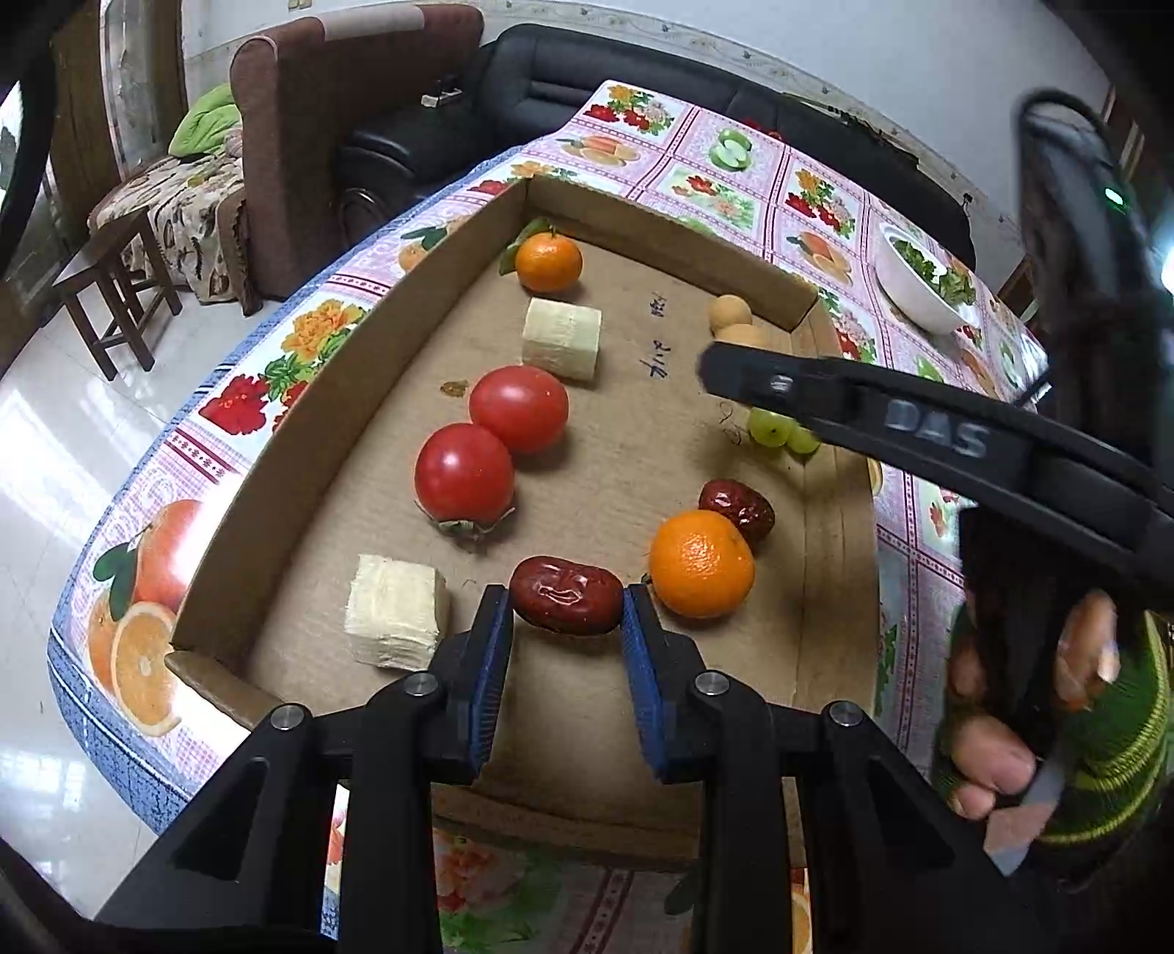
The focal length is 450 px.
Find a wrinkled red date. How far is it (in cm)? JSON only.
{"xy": [556, 594], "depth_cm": 11.4}
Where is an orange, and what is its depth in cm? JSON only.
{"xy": [698, 558], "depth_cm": 13.0}
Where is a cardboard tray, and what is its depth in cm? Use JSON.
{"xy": [328, 494], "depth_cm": 14.7}
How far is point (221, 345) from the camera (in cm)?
110.1
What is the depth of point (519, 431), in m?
0.151
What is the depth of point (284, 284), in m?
1.122
